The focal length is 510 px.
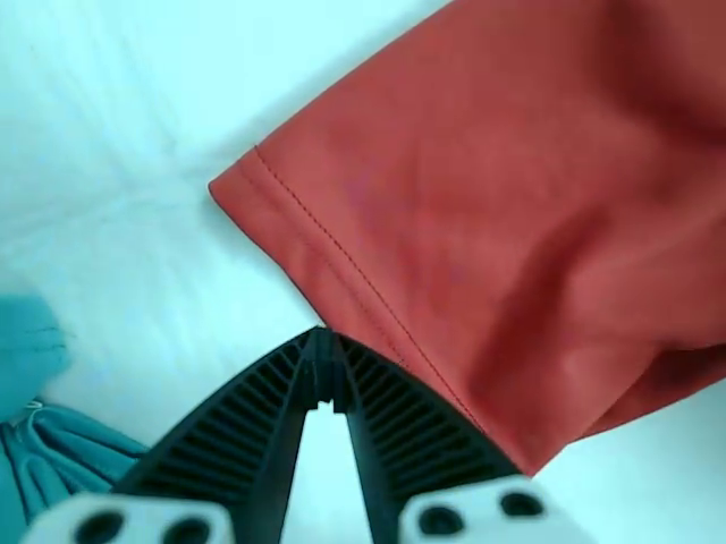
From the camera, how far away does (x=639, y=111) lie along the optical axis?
0.153m

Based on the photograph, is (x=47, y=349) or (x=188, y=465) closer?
(x=188, y=465)

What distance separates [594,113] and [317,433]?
0.480ft

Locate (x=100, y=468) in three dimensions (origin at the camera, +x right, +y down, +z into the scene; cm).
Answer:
(-10.1, 7.5, 19.6)

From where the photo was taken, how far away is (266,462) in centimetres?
8.7

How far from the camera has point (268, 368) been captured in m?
0.112

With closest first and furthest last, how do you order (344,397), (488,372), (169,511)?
(169,511)
(344,397)
(488,372)

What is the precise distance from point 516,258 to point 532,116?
0.045 meters

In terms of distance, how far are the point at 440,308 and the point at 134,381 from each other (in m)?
0.115

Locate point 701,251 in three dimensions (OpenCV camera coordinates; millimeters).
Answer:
(108, -7, 164)

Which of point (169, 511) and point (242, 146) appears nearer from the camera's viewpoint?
point (169, 511)

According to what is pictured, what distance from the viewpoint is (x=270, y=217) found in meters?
0.162

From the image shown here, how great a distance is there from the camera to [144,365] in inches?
7.37

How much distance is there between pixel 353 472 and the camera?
0.668 feet

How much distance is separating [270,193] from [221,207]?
0.017 metres

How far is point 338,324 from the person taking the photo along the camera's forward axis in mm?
174

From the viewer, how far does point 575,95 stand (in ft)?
0.501

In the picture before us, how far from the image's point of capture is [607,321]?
6.66 inches

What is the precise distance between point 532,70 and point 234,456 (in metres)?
0.131

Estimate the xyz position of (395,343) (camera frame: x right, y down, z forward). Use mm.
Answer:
(11, 25, 178)

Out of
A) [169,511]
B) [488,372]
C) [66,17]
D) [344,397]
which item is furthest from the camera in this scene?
[488,372]

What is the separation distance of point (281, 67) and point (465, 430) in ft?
0.374
